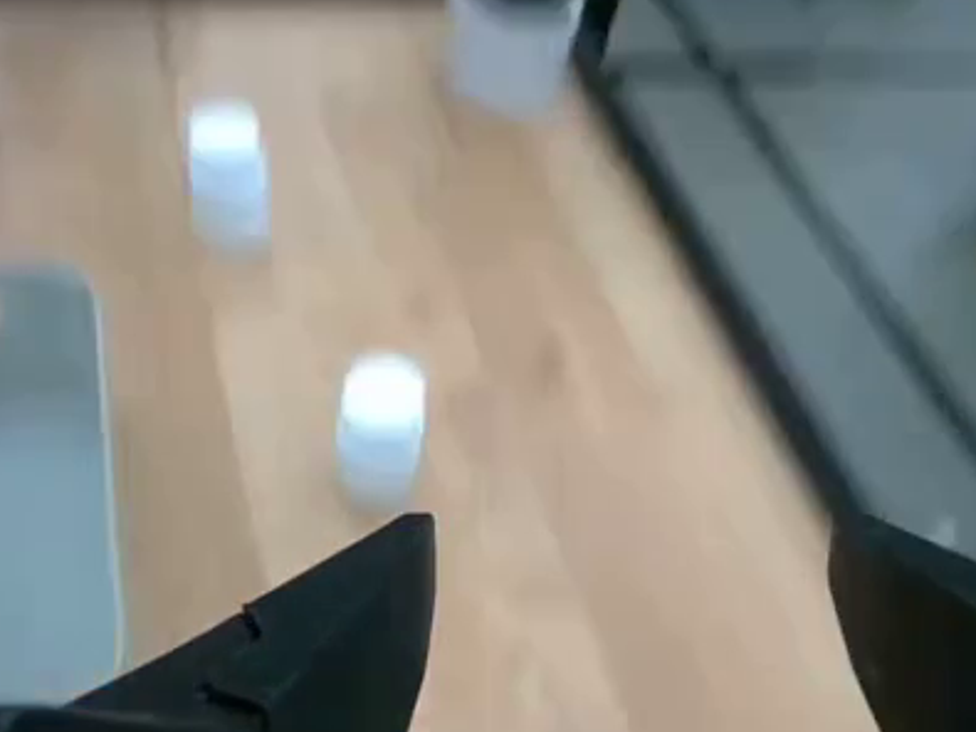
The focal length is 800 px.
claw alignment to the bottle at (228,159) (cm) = left 18, then up 3
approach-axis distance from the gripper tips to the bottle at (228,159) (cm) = 33
